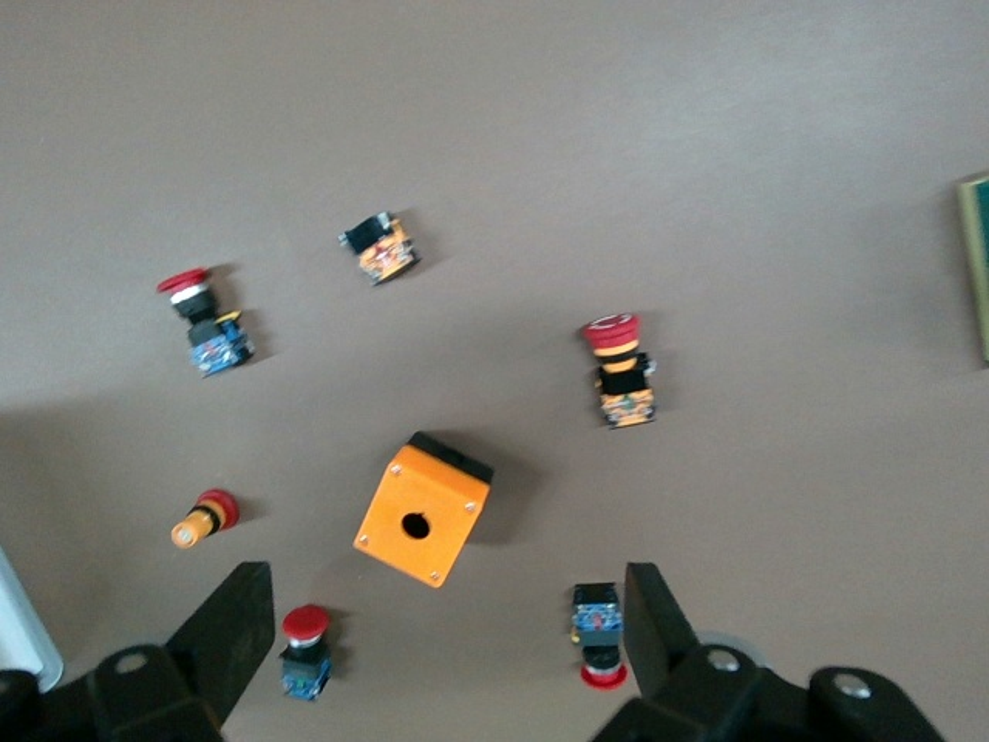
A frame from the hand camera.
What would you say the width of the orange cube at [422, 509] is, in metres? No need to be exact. 0.07
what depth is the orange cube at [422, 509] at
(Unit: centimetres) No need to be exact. 42
